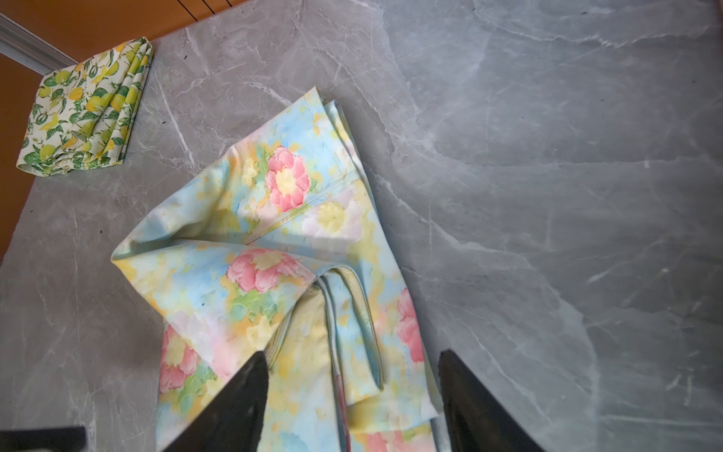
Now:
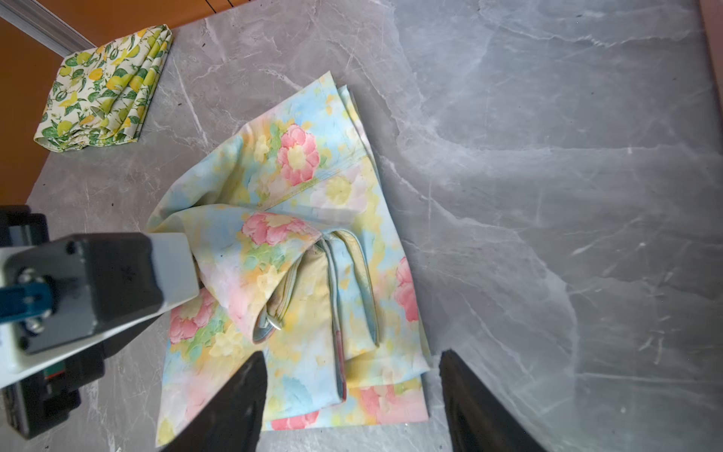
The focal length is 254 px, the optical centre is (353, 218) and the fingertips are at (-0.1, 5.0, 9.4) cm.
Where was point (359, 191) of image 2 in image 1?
[354, 218]
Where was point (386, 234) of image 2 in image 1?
[385, 264]
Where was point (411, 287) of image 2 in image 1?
[414, 322]
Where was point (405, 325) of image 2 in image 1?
[410, 366]
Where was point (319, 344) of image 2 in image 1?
[318, 393]
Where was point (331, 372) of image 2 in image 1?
[333, 427]
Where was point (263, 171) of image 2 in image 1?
[251, 197]
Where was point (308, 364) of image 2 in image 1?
[307, 417]
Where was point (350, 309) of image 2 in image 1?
[351, 349]
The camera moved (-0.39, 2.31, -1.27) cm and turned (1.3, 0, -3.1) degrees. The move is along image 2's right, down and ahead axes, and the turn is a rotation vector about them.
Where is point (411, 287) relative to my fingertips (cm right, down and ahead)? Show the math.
In image 1: (414, 322)
Lens distortion: small
Corrected for the turn = (414, 322) rotated by (-1.3, 0, 3.1) degrees = (409, 332)
Disparity in y = 332 - 287 = 45 px
Pixels from centre = 332 - 218 = 114 px
Depth = (focal length * move down - pixels from centre * move ahead) / disparity = (254 * 2.31 - 114 * (-1.27)) / 45 = (586.74 - (-144.78)) / 45 = 731.52 / 45 = 16.3 cm
Right of the camera ≈ 3.7 cm
Down from the camera ≈ 4.1 cm
From the fingertips = (right, down, depth) - fingertips = (3.7, 4.1, 16.3) - (-0.1, 5.0, 9.4) = (3.8, -0.9, 6.9) cm
Between the fingers? no
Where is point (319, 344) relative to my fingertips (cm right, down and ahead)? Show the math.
In image 1: (318, 393)
Lens distortion: small
Corrected for the turn = (318, 393) rotated by (-1.3, 0, 3.1) degrees = (308, 399)
Disparity in y = 399 - 344 = 55 px
Pixels from centre = 399 - 218 = 181 px
Depth = (focal length * move down - pixels from centre * move ahead) / disparity = (254 * 2.31 - 181 * (-1.27)) / 55 = (586.74 - (-229.87)) / 55 = 816.61 / 55 = 14.8 cm
Right of the camera ≈ -2.0 cm
Down from the camera ≈ 6.9 cm
From the fingertips = (right, down, depth) - fingertips = (-2.0, 6.9, 14.8) - (-0.1, 5.0, 9.4) = (-1.9, 1.9, 5.4) cm
Between the fingers? no
